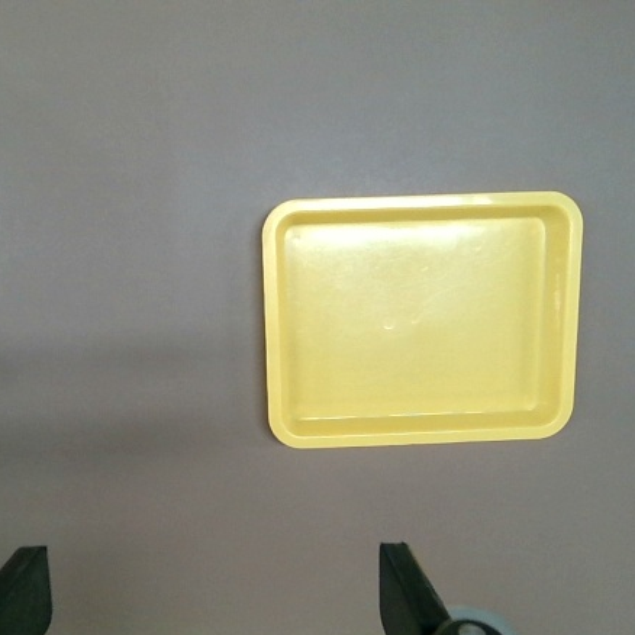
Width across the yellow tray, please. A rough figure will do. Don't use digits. Thirty-three centimetres
